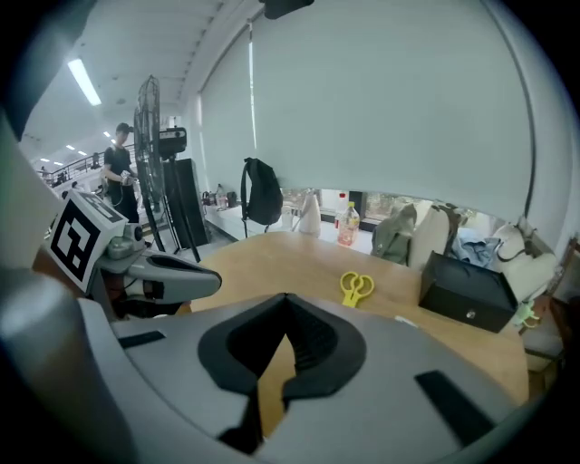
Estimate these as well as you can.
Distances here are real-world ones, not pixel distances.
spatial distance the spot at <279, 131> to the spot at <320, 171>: 44.7cm.
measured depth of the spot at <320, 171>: 77.1cm.
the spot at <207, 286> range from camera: 14.4cm.
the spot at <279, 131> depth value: 86.7cm.
